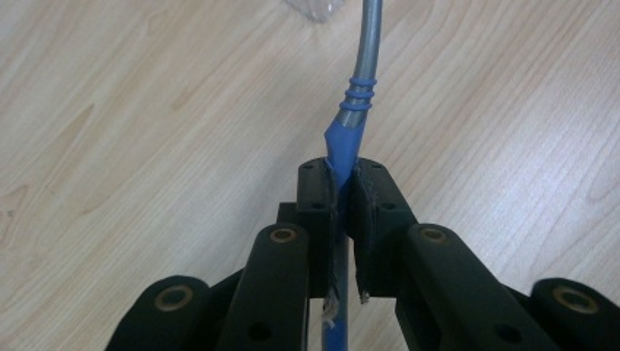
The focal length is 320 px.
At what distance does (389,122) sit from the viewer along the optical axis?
0.607 feet

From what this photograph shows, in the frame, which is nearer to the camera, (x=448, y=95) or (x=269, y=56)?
(x=448, y=95)

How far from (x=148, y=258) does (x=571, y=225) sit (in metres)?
0.24

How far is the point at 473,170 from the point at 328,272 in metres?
0.13

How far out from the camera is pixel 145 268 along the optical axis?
193 millimetres

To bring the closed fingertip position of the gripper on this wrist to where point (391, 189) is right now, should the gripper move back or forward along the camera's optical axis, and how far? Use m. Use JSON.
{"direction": "back", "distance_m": 0.025}

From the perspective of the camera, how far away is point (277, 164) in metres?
0.19

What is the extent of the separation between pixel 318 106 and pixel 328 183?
0.11 metres

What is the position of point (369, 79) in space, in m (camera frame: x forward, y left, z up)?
(0.093, -0.017, 0.028)

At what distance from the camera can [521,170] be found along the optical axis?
0.552ft

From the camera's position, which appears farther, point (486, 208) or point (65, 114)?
point (65, 114)

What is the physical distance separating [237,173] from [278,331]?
153 millimetres

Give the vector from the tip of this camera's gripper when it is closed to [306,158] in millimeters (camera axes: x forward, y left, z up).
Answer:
(76, 12, 18)

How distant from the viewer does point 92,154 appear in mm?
214

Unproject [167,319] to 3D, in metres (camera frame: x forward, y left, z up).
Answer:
(0.053, 0.024, -0.024)

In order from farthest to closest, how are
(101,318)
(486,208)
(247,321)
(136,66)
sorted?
(136,66)
(101,318)
(486,208)
(247,321)

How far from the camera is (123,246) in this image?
0.20 meters

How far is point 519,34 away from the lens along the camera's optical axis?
181 mm

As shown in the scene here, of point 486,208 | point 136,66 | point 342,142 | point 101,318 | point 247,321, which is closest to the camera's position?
point 247,321

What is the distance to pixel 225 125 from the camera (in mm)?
201

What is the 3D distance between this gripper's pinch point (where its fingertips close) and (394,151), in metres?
0.08

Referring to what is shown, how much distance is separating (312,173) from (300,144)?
96 millimetres

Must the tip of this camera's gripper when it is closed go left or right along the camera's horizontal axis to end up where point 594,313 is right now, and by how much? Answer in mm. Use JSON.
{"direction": "right", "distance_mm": 39}

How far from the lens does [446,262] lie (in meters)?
0.06

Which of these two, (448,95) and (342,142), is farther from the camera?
(448,95)

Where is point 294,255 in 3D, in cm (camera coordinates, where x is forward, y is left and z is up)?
(6.7, 0.3, -1.7)

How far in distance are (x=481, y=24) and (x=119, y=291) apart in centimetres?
27.1
